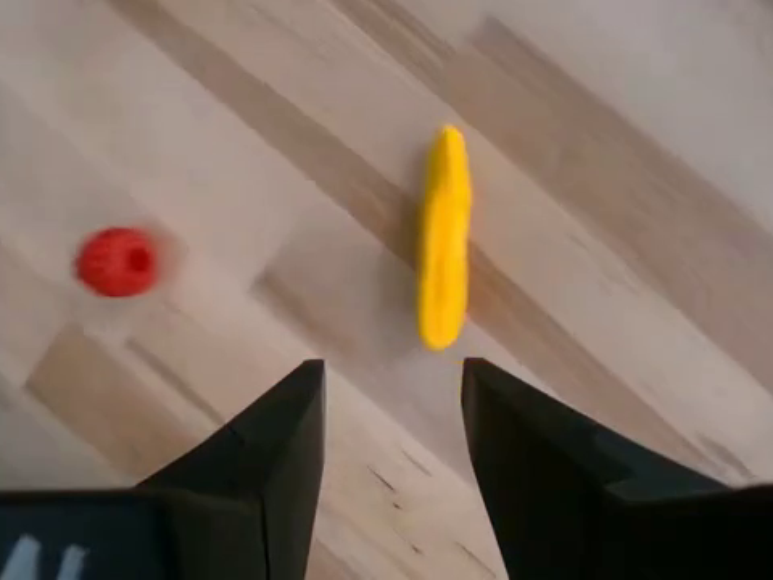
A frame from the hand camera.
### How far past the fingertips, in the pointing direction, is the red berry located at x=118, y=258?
6.0 cm.

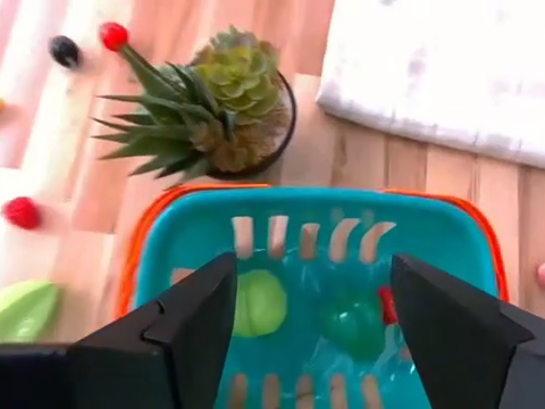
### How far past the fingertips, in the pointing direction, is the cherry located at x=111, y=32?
26.6 cm.

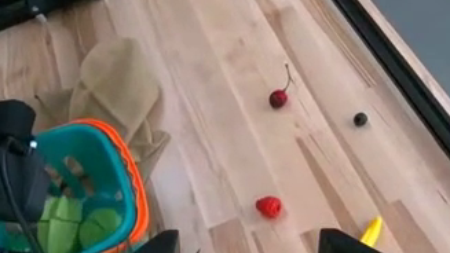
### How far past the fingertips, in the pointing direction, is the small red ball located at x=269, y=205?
33.9 cm.

